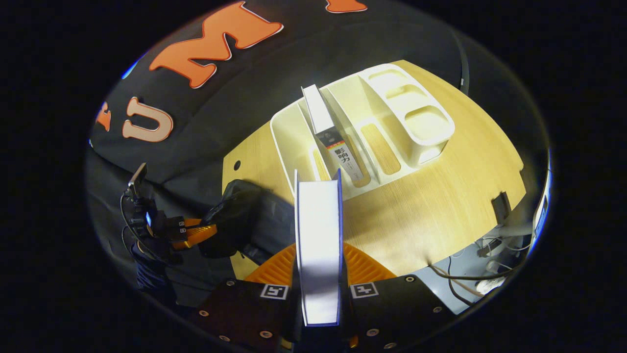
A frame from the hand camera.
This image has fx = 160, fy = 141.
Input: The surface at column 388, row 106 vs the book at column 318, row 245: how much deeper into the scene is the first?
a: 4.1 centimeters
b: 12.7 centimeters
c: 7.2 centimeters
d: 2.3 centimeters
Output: b
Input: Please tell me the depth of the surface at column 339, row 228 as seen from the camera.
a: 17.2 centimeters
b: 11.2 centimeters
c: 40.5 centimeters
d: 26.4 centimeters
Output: b
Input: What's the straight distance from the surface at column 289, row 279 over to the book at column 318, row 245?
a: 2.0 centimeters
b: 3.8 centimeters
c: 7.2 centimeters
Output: b
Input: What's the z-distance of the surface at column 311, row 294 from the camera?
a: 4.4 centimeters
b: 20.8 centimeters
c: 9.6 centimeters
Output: c
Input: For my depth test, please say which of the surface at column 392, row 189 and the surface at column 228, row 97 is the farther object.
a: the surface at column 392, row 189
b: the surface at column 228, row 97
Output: b
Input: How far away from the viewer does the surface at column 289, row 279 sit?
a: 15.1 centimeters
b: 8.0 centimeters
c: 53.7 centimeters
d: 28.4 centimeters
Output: b
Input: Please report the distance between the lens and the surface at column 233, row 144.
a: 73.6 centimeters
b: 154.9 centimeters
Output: a
